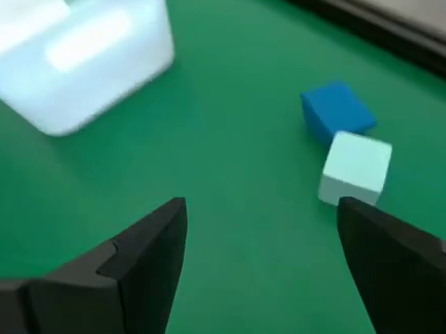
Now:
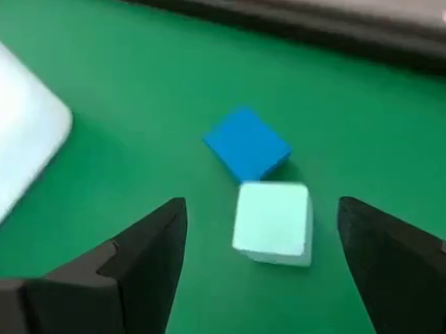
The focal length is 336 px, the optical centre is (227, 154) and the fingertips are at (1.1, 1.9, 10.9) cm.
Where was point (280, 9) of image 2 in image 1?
[371, 13]
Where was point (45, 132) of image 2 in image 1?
[153, 58]
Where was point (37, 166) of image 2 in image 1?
[133, 85]
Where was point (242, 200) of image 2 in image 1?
[335, 143]
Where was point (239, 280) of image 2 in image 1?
[304, 212]
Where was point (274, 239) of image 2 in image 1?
[359, 175]
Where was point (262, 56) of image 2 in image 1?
[353, 51]
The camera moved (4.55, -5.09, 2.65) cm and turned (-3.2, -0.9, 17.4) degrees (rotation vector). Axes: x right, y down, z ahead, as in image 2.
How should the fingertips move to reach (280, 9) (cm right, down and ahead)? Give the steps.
Same point in image 1: (371, 13)
Lens distortion: small
Corrected for the turn = (371, 13) rotated by (3.2, 0.9, -17.4) degrees = (328, -49)
Parallax in y = -49 - 9 = -58 px
Pixels from centre = -49 - 154 = -203 px
Depth = (focal length × move down - pixels from centre × move ahead) / parallax = (336 × (-5.09) - (-203) × 2.65) / (-58) = (-1710.24 - (-537.95)) / (-58) = -1172.29 / (-58) = 20.2 cm
Right of the camera = (x - centre x) × depth / focal length = (280 - 227) × 20.2 / 336 = 3.2 cm
Down from the camera = (y - centre y) × depth / focal length = (9 - 154) × 20.2 / 336 = -8.7 cm
Offset = (right, down, depth) - fingertips = (3.2, -8.7, 20.2) - (1.1, 1.9, 10.9) = (2.1, -10.6, 9.3) cm
Would the fingertips close on that exact spot? no
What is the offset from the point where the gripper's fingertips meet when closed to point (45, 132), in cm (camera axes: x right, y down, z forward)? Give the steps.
Same point in image 1: (153, 58)
Lens distortion: small
Corrected for the turn = (153, 58) rotated by (3.2, 0.9, -17.4) degrees = (129, 64)
Parallax in x = 129 - 45 = 84 px
Pixels from centre = 129 - 227 = -98 px
Depth = (focal length × move right - pixels from centre × move ahead) / parallax = (336 × 4.55 - (-98) × 2.65) / 84 = (1528.8 - (-259.7)) / 84 = 1788.5 / 84 = 21.3 cm
Right of the camera = (x - centre x) × depth / focal length = (45 - 227) × 21.3 / 336 = -11.5 cm
Down from the camera = (y - centre y) × depth / focal length = (132 - 154) × 21.3 / 336 = -1.4 cm
Offset = (right, down, depth) - fingertips = (-11.5, -1.4, 21.3) - (1.1, 1.9, 10.9) = (-12.6, -3.3, 10.4) cm
Would the fingertips close on that exact spot? no
